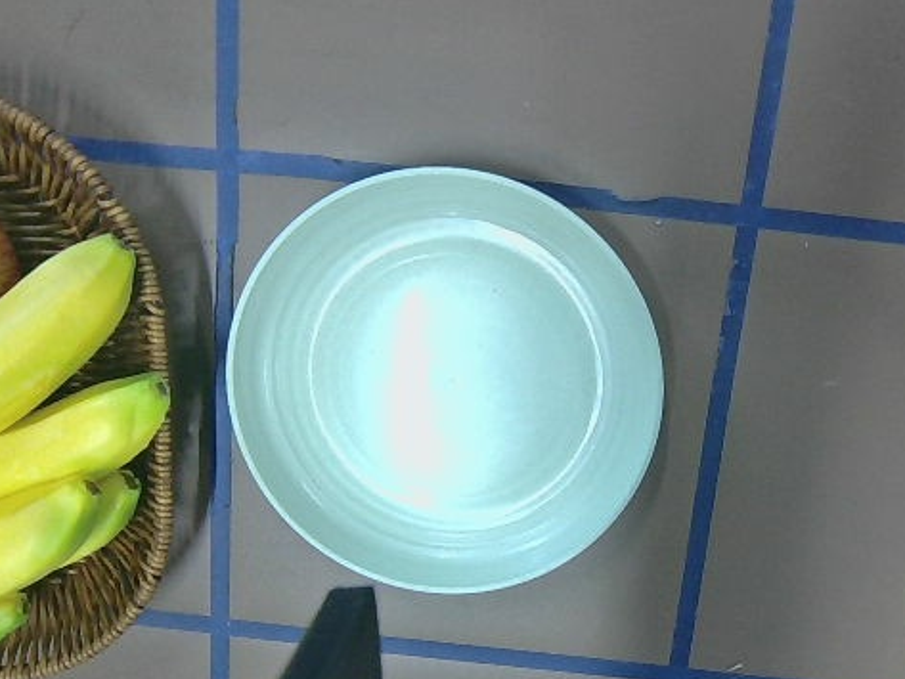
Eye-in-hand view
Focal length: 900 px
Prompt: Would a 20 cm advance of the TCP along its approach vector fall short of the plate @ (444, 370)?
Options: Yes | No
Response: Yes

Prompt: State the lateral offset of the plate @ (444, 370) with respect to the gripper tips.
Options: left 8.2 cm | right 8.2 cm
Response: left 8.2 cm

